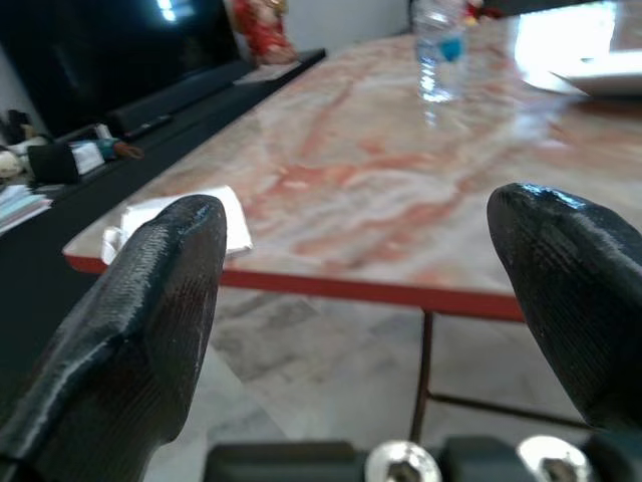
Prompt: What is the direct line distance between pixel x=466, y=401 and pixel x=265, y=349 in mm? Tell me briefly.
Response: The distance from pixel x=466, y=401 to pixel x=265, y=349 is 530 millimetres.

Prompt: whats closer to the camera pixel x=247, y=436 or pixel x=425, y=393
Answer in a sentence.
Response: In this photo, of pixel x=247, y=436 and pixel x=425, y=393, the one closer to the camera is pixel x=425, y=393.

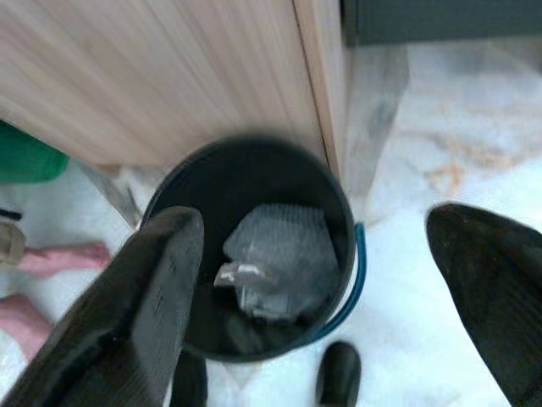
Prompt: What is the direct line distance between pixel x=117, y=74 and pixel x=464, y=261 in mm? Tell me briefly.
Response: The distance from pixel x=117, y=74 to pixel x=464, y=261 is 434 millimetres.

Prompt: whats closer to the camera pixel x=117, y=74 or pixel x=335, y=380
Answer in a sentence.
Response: In this photo, of pixel x=117, y=74 and pixel x=335, y=380, the one closer to the camera is pixel x=117, y=74.

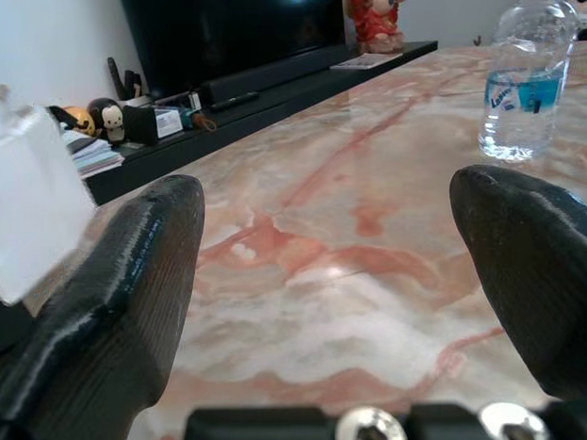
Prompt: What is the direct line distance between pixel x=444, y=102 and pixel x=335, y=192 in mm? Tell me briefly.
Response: The distance from pixel x=444, y=102 to pixel x=335, y=192 is 245 millimetres.

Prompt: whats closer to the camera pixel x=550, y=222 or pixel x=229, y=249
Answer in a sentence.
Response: In this photo, of pixel x=550, y=222 and pixel x=229, y=249, the one closer to the camera is pixel x=550, y=222.

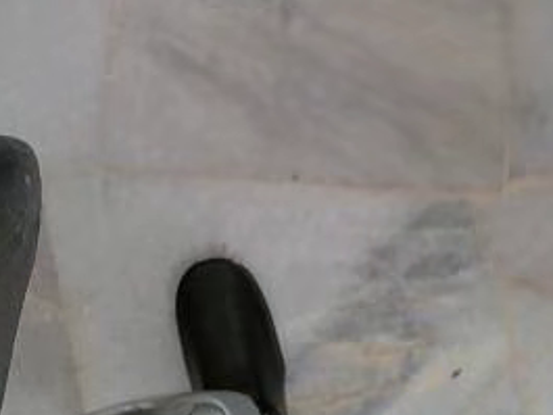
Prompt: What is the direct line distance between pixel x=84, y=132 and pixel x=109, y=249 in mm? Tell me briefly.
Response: The distance from pixel x=84, y=132 to pixel x=109, y=249 is 93 millimetres.

